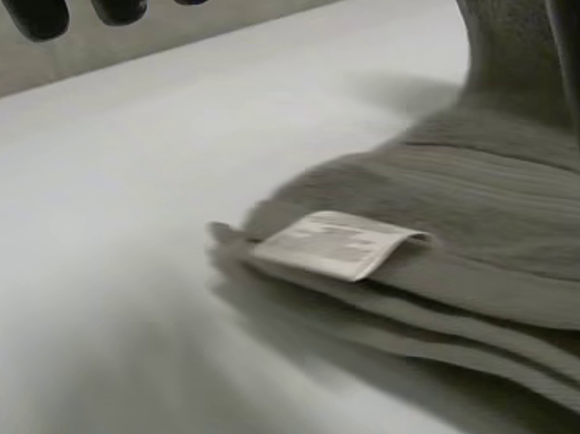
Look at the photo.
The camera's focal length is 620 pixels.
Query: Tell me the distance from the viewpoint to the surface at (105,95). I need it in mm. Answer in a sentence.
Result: I'd estimate 577 mm.
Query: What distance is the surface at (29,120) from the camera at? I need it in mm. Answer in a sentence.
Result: Its depth is about 540 mm.
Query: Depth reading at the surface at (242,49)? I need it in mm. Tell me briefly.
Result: Maybe 660 mm.
